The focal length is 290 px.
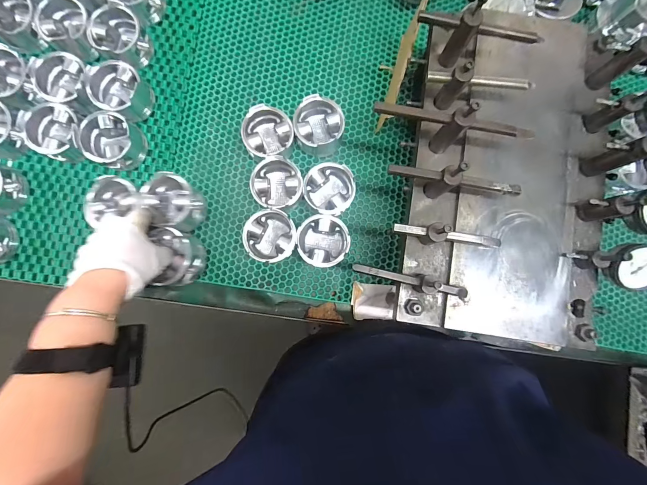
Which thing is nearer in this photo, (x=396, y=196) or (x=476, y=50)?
(x=476, y=50)

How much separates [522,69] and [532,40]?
5.7 centimetres

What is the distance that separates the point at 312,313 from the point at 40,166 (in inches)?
19.99

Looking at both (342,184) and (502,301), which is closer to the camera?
(502,301)

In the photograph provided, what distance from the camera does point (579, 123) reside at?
1.274 feet

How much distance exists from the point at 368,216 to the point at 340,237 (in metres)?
0.064

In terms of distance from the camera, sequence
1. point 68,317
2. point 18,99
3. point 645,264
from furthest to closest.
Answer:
point 18,99 → point 645,264 → point 68,317

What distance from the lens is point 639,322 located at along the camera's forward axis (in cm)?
52.4

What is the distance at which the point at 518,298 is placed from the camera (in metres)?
0.363

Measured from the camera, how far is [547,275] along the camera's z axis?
0.365m

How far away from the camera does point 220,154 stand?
49.5 centimetres

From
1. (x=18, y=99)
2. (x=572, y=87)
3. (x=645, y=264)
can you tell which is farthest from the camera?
(x=18, y=99)

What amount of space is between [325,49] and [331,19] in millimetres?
59

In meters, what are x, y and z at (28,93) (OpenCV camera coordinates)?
(-0.470, -0.238, 0.470)

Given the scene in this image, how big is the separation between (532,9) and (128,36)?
622 mm

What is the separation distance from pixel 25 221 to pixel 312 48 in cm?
55.7

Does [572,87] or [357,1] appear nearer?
[572,87]

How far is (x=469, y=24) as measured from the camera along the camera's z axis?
331 millimetres

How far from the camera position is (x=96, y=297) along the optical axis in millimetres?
316

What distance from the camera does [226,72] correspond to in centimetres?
50.6

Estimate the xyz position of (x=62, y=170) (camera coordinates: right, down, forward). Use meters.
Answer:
(-0.431, -0.119, 0.486)

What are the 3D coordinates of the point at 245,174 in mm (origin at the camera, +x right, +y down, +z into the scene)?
(-131, -114, 492)

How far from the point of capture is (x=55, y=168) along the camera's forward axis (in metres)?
0.485
